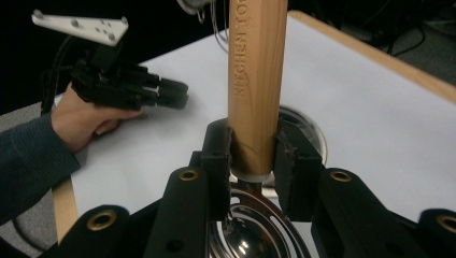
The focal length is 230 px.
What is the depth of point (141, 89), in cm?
29.3
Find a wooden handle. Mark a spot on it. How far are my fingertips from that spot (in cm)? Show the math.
Where the fingertips would meet: at (246, 142), depth ≈ 11.2 cm
Wooden handle: at (257, 15), depth ≈ 8.3 cm
Ahead = object depth − fingertip depth = 8.3 − 11.2 = -2.9 cm
Right of the fingertips ≈ 0.2 cm
Down from the fingertips ≈ -4.7 cm
Straight-line distance = √(ahead² + right² + down²) = √((-2.9)² + 0.2² + (-4.7)²) = 5.5 cm
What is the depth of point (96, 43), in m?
0.251
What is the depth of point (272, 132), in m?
0.096
